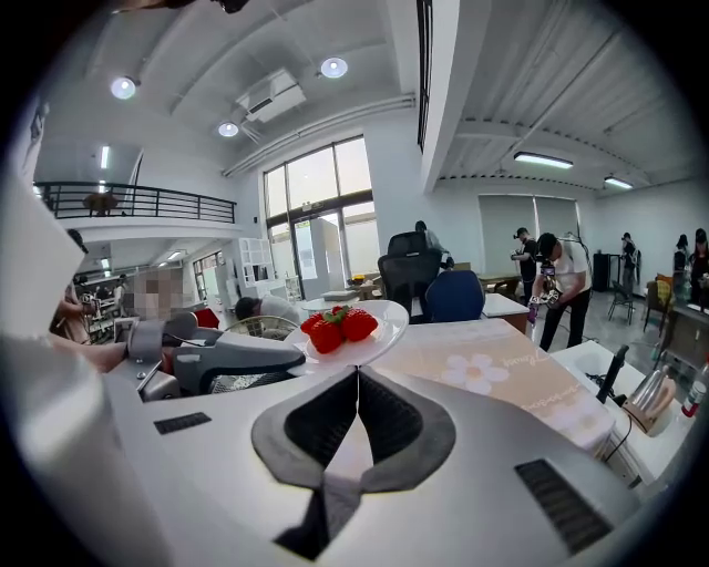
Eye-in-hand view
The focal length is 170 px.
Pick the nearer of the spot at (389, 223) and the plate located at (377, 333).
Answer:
the plate located at (377, 333)
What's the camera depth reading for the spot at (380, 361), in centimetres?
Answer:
about 50 cm
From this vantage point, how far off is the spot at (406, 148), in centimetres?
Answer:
about 329 cm
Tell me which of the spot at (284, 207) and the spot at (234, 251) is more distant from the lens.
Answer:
the spot at (284, 207)
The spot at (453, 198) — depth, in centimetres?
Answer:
about 325 cm
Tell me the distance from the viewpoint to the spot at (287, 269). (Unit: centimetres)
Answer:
about 471 cm
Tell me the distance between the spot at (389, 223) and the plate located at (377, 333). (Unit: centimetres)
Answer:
about 392 cm
